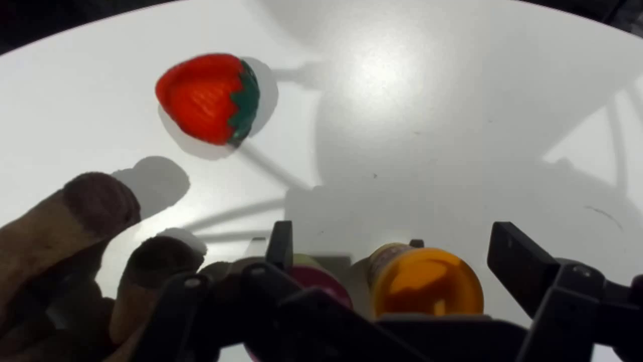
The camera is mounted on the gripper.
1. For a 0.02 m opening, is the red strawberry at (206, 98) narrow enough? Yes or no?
no
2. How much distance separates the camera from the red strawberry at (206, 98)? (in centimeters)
~17.4 cm
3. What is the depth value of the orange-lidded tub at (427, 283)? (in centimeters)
~16.4 cm
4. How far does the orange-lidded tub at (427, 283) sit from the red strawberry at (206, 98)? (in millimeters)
~133 mm
